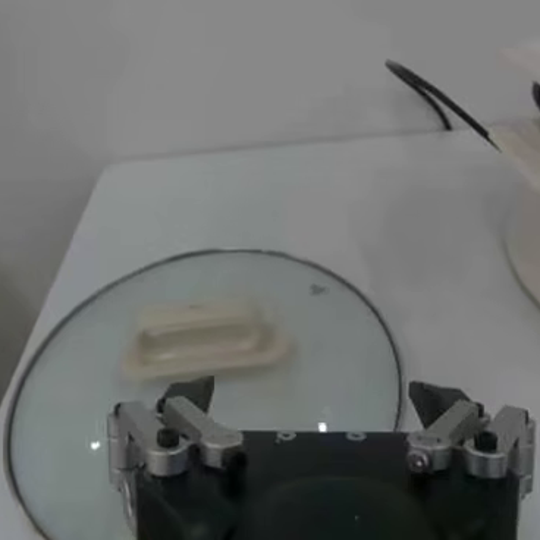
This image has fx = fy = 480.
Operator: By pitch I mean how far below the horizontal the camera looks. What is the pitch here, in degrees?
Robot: 41
